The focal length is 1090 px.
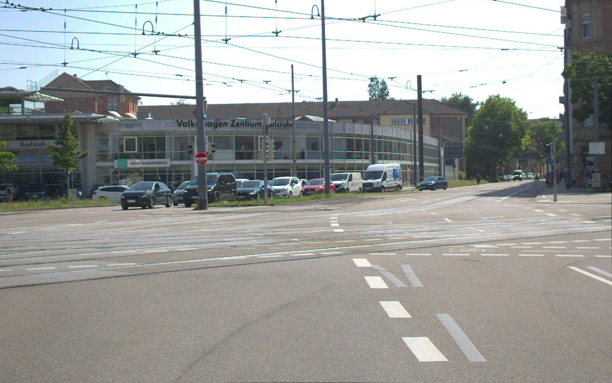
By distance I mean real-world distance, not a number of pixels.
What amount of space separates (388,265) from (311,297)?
4.30m

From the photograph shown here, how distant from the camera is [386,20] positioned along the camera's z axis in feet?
92.2

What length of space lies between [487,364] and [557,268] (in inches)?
359

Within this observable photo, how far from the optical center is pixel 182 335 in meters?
10.9

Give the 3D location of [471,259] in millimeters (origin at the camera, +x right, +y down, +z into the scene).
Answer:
(3005, 1285, 19619)

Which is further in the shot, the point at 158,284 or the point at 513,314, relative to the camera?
the point at 158,284

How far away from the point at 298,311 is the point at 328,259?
22.5 feet

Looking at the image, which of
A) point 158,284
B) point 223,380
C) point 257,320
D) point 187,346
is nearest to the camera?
point 223,380

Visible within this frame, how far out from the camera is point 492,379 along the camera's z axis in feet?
28.5

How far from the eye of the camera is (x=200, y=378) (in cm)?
874

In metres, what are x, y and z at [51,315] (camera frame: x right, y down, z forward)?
(-2.86, 1.44, 12.35)

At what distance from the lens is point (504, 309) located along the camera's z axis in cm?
1308

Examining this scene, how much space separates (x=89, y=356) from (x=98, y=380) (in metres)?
1.21

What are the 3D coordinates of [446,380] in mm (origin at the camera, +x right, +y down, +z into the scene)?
(1124, 1513, 8645)

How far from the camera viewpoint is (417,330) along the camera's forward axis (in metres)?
11.4

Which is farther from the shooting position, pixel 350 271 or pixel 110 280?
pixel 350 271

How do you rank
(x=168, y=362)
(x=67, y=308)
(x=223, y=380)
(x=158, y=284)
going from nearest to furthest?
(x=223, y=380) → (x=168, y=362) → (x=67, y=308) → (x=158, y=284)

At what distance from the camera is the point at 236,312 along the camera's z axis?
12700mm

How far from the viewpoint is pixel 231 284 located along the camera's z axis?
1564 cm

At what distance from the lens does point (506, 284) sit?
15.8m

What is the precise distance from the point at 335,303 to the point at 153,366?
4.84 metres

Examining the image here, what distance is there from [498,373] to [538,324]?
3124 mm

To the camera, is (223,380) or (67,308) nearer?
(223,380)
